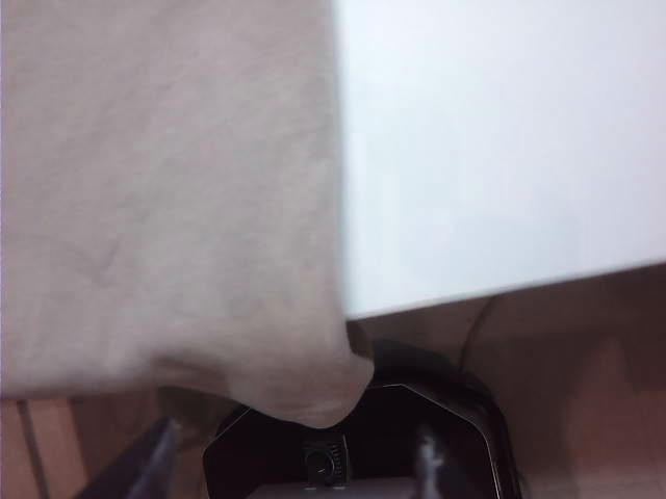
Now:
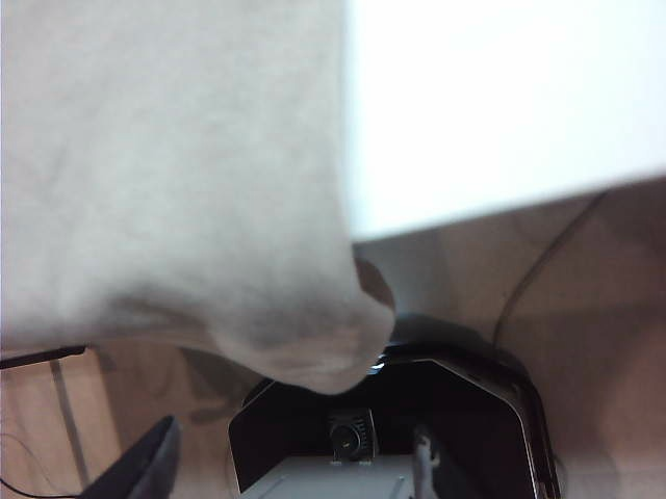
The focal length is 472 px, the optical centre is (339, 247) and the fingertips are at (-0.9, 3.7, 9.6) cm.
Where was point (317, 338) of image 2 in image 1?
[315, 387]
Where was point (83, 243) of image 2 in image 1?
[132, 316]
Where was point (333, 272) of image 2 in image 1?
[332, 342]
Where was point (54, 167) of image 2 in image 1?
[107, 256]
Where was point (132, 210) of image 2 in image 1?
[177, 295]
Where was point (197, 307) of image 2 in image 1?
[224, 365]
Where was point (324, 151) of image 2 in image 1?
[328, 261]
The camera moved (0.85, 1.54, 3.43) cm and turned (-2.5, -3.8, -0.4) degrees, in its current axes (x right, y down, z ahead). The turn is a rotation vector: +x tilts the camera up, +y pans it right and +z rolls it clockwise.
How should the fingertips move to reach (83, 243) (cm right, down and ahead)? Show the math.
Same point in image 1: (132, 316)
Lens distortion: small
Corrected for the turn = (132, 316) rotated by (2.5, 3.8, 0.4) degrees = (169, 292)
Shift in x = 169 - 83 = 86 px
Pixels from centre = 169 - 339 = -170 px
Depth = (focal length × move right - pixels from centre × move ahead) / shift = (472 × 0.85 - (-170) × 3.43) / 86 = (401.2 - (-583.1)) / 86 = 984.3 / 86 = 11.4 cm
Right of the camera = (x - centre x) × depth / focal length = (83 - 339) × 11.4 / 472 = -6.2 cm
Down from the camera = (y - centre y) × depth / focal length = (243 - 247) × 11.4 / 472 = -0.1 cm
Offset = (right, down, depth) - fingertips = (-6.2, -0.1, 11.4) - (-0.9, 3.7, 9.6) = (-5.3, -3.8, 1.8) cm
Is that point where the fingertips would close? no
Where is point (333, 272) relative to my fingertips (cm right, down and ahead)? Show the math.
Same point in image 1: (332, 342)
Lens distortion: small
Corrected for the turn = (332, 342) rotated by (2.5, 3.8, 0.4) degrees = (363, 321)
Shift in y = 321 - 272 = 49 px
Pixels from centre = 321 - 247 = 74 px
Depth = (focal length × move down - pixels from centre × move ahead) / shift = (472 × 1.54 - 74 × 3.43) / 49 = (726.88 - 253.82) / 49 = 473.06 / 49 = 9.7 cm
Right of the camera = (x - centre x) × depth / focal length = (333 - 339) × 9.7 / 472 = -0.1 cm
Down from the camera = (y - centre y) × depth / focal length = (272 - 247) × 9.7 / 472 = 0.5 cm
Offset = (right, down, depth) - fingertips = (-0.1, 0.5, 9.7) - (-0.9, 3.7, 9.6) = (0.8, -3.2, 0.1) cm
Is that point where the fingertips would close? no
